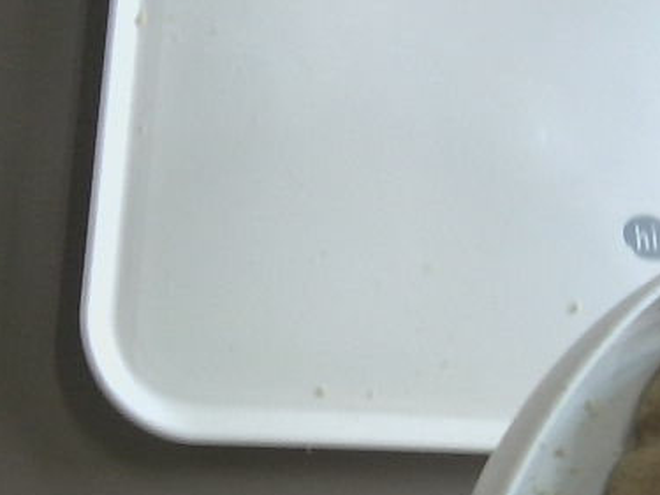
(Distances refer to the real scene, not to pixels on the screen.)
The Euclidean distance from point (219, 487) to point (470, 242) measures 117 millimetres.
Looking through the camera, point (219, 487) is about 240 millimetres away.
In this image, the depth of point (416, 108) is roughly 283 millimetres.
Point (470, 242) lies at roughly 282 millimetres from the camera.
Taking depth into account, point (67, 154) and point (398, 481) are 143 millimetres apart.
The depth of point (67, 154) is 243 millimetres.
Relative to the camera, point (194, 339) sits at a depth of 245 millimetres.
The camera depth at point (398, 481) is 259 millimetres.
